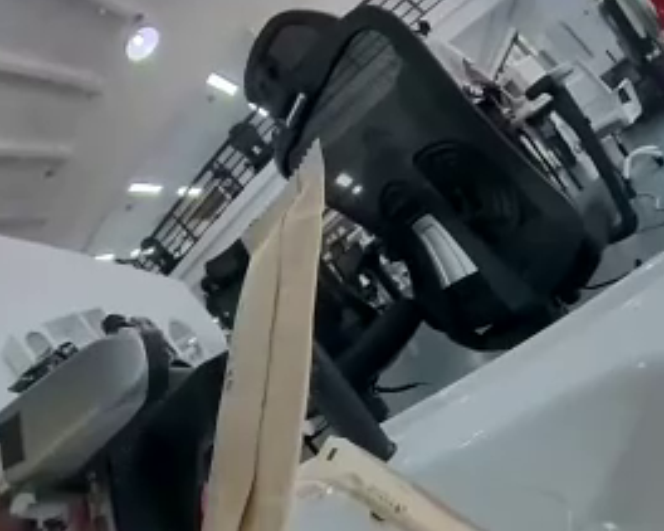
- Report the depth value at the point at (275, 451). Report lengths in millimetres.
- Depth: 84 mm.
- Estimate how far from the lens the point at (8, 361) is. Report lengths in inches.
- The point at (8, 361) sits about 74.3 in away.
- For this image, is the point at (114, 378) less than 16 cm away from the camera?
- yes
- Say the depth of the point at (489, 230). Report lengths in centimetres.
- About 84.8 cm from the camera.
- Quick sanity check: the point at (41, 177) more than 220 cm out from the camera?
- yes
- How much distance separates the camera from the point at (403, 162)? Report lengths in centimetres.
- That's 90.4 cm.
